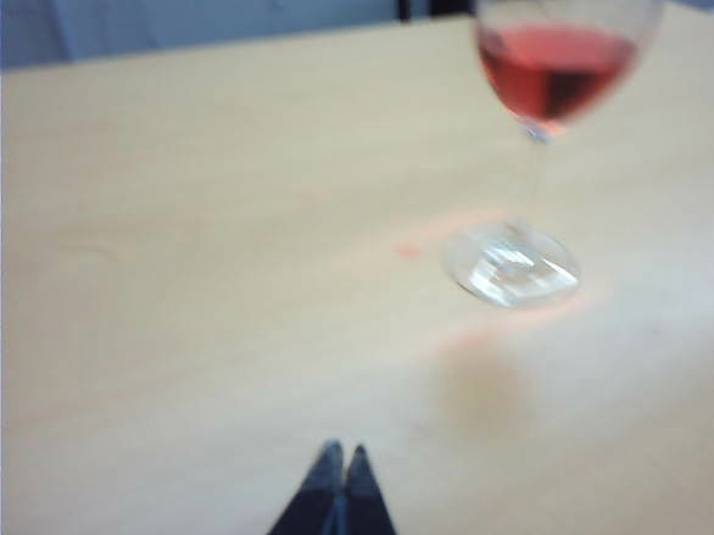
Please report the left/right offset of the goblet near (551, 66) from the gripper. Tell me briefly.
=> Around 6.4 centimeters right.
How far above or below the gripper's pointing line does the goblet near (551, 66) sit in the in-hand camera? Tell me briefly.
=> Estimate: 3.7 centimeters up.
Robot, how far forward along the gripper's axis is the goblet near (551, 66) from your fingertips? Tell me briefly.
=> Approximately 15.0 centimeters.
